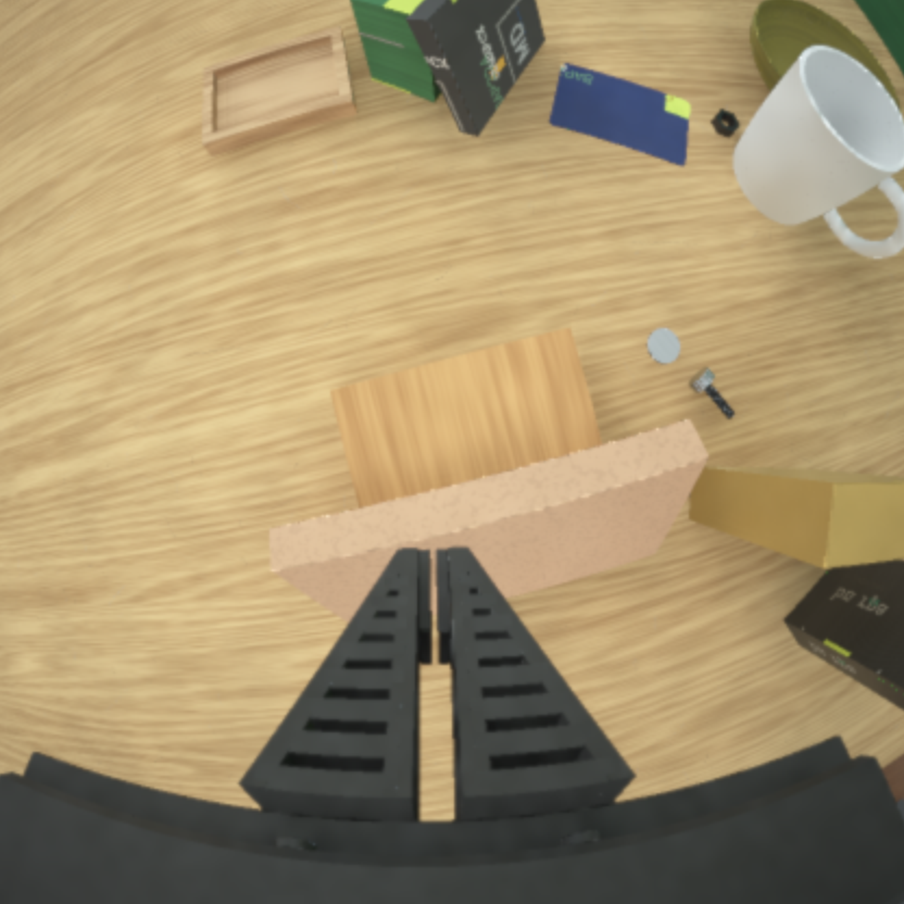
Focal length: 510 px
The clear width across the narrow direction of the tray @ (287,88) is 5.5 cm.
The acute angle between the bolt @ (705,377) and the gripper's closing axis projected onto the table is 48 degrees.
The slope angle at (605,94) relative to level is 0 degrees.
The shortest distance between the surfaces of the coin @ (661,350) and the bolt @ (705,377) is 1.4 cm.
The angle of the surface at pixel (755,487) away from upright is 0 degrees.
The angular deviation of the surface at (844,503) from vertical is 88 degrees.
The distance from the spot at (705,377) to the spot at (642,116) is 16.4 cm.
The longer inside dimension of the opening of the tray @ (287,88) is 8.1 cm.
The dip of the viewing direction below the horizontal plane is 88 degrees.
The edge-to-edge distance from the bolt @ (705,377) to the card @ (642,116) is 12.2 cm.
